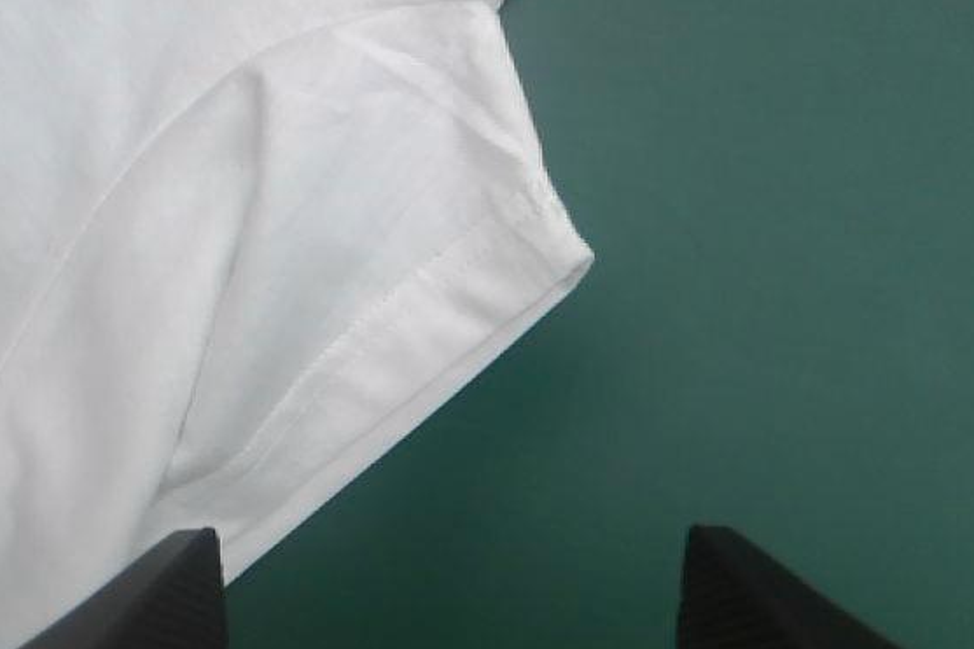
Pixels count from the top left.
Query: distance from fingertips to the hemmed sleeve @ [404, 315], in metres? Roughly is fine.
Result: around 0.10 m
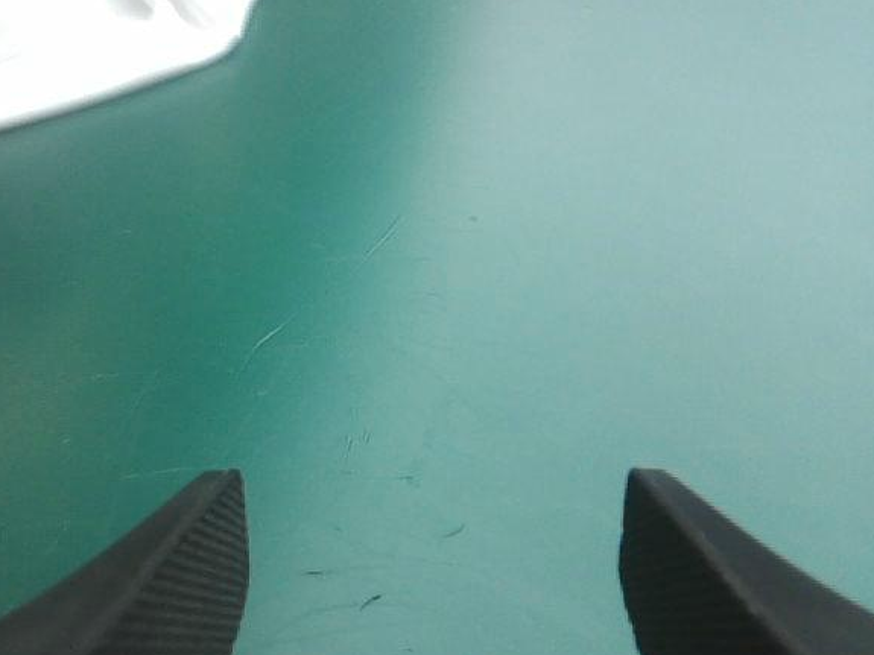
Query: distance from fingertips to the T-shirt @ [60, 58], in metres? Roughly is fine.
Result: around 0.37 m
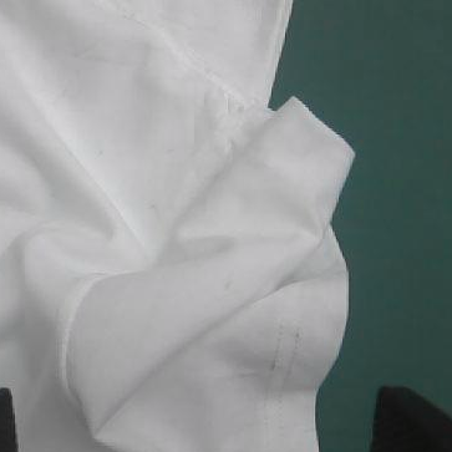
Query: distance from fingertips to the bunched sleeve @ [222, 361], in metres? Roughly is fine.
Result: around 0.10 m
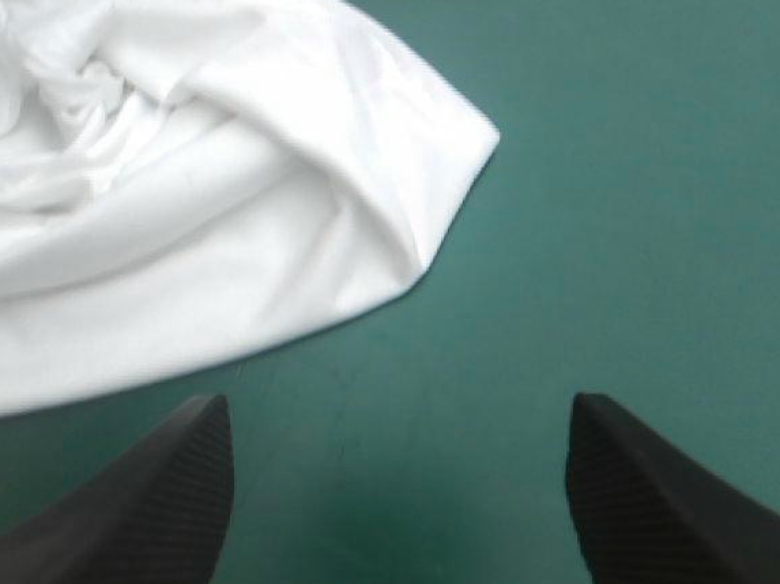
Query: distance from fingertips to the T-shirt @ [158, 174], in metres? Roughly is fine.
Result: around 0.18 m
